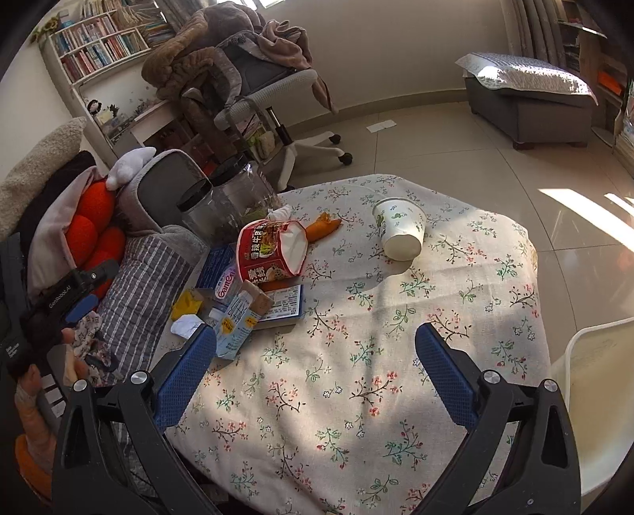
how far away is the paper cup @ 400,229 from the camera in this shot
Seen from the camera, the paper cup @ 400,229 lies at a depth of 29.9 cm.

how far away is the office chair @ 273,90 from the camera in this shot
Seen from the camera, the office chair @ 273,90 lies at a depth of 77.4 cm.

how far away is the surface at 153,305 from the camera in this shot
Seen from the camera, the surface at 153,305 lies at a depth of 45.0 cm.

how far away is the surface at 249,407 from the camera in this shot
Seen from the camera, the surface at 249,407 lies at a depth of 27.8 cm.

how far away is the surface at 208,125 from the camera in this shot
Seen from the camera, the surface at 208,125 lies at a depth of 95.6 cm.

